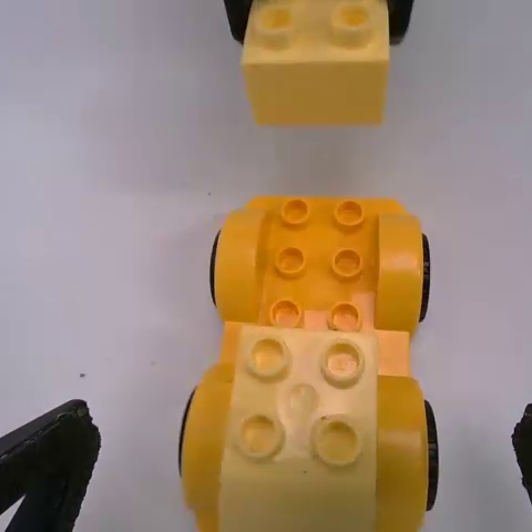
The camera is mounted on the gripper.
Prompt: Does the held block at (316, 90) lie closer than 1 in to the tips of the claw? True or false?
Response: False.

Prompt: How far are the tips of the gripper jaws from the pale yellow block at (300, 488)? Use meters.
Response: Roughly 0.013 m.

